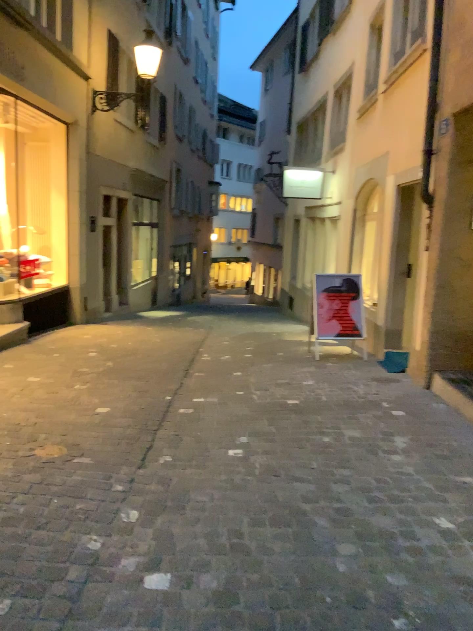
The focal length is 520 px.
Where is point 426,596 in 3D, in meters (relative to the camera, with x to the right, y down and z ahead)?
(0.74, 1.12, 2.03)

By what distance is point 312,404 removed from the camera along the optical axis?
14.8 ft

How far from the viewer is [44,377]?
4930 millimetres

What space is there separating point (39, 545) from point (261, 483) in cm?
122

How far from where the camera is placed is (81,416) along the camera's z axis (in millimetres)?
3943

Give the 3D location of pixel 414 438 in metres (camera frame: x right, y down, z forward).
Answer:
(1.27, 0.93, 3.72)

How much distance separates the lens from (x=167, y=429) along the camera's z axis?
382 cm

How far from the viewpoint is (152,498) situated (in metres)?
2.75

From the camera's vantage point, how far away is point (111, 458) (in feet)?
10.5

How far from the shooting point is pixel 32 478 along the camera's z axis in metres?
2.87

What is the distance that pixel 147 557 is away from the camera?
87.8 inches

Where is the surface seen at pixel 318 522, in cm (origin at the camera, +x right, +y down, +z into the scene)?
(40, 105, 256)

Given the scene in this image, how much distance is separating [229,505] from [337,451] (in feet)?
3.47

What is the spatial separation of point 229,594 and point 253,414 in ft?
7.42

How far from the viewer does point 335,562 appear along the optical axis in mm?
2240

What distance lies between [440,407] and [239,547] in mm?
2733
